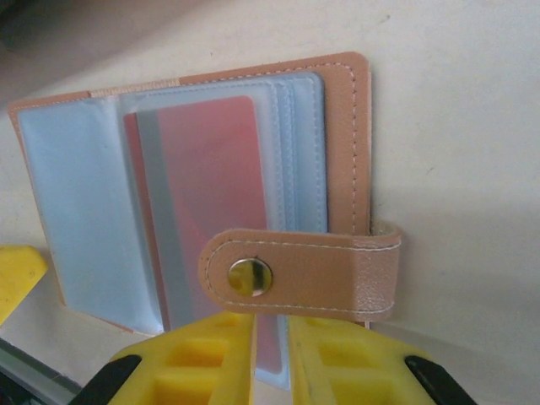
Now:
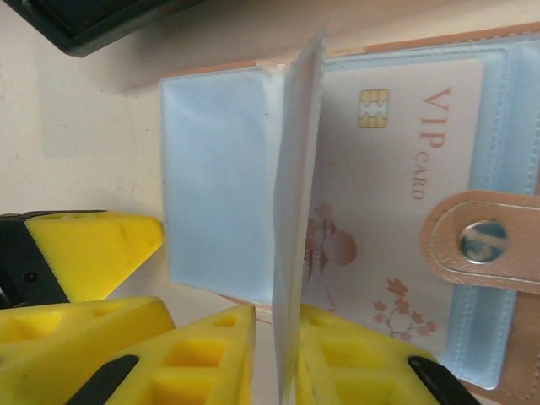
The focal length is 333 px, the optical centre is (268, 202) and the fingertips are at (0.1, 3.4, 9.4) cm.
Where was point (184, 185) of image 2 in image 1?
[57, 216]
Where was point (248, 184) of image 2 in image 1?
[107, 212]
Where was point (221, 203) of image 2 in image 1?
[91, 231]
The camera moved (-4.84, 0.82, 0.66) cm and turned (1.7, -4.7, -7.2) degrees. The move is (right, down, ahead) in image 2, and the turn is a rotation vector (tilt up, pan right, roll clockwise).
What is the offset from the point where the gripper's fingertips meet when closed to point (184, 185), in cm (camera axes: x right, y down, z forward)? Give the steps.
Match in image 1: (57, 216)
Lens distortion: small
With the camera's turn undone = (57, 216) rotated by (-1.7, 4.7, 7.2) degrees = (93, 201)
Parallax in x = 93 − 184 = -91 px
Pixels from centre = 93 − 268 = -175 px
Depth = (focal length × move right − pixels from centre × move ahead) ÷ parallax = (333 × (-4.84) − (-175) × 0.66) ÷ (-91) = (-1611.72 − (-115.5)) ÷ (-91) = -1496.22 ÷ (-91) = 16.4 cm
Right of the camera = (x − centre x) × depth ÷ focal length = (184 − 268) × 16.4 ÷ 333 = -4.1 cm
Down from the camera = (y − centre y) × depth ÷ focal length = (185 − 202) × 16.4 ÷ 333 = -0.8 cm
From the fingertips = (right, down, depth) − fingertips = (-4.1, -0.8, 16.4) − (0.1, 3.4, 9.4) = (-4.2, -4.2, 7.0) cm
Between the fingers? no
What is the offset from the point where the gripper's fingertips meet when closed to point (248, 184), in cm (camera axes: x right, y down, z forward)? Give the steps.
Match in image 1: (107, 212)
Lens distortion: small
With the camera's turn undone = (107, 212) rotated by (-1.7, 4.7, 7.2) degrees = (139, 203)
Parallax in x = 139 − 248 = -109 px
Pixels from centre = 139 − 268 = -129 px
Depth = (focal length × move right − pixels from centre × move ahead) ÷ parallax = (333 × (-4.84) − (-129) × 0.66) ÷ (-109) = (-1611.72 − (-85.14)) ÷ (-109) = -1526.58 ÷ (-109) = 14.0 cm
Right of the camera = (x − centre x) × depth ÷ focal length = (248 − 268) × 14.0 ÷ 333 = -0.8 cm
Down from the camera = (y − centre y) × depth ÷ focal length = (184 − 202) × 14.0 ÷ 333 = -0.8 cm
From the fingertips = (right, down, depth) − fingertips = (-0.8, -0.8, 14.0) − (0.1, 3.4, 9.4) = (-0.9, -4.2, 4.6) cm
Between the fingers? no
